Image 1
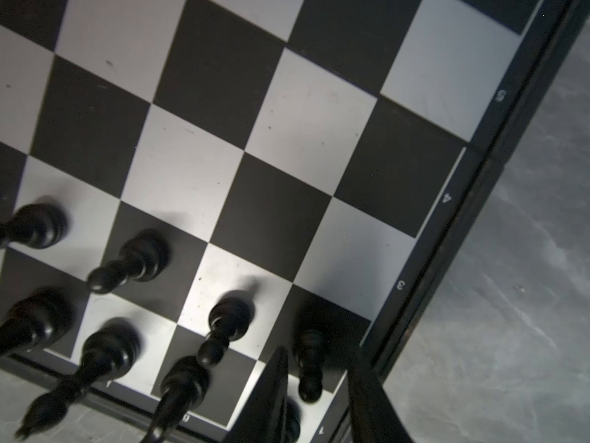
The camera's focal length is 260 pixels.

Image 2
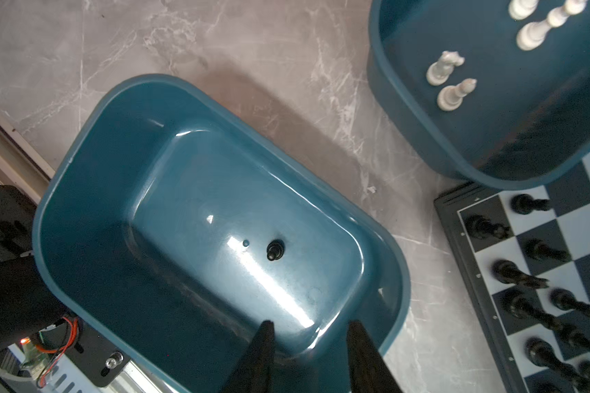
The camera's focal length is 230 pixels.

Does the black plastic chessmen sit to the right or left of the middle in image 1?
Left.
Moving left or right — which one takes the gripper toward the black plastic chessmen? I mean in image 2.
Right.
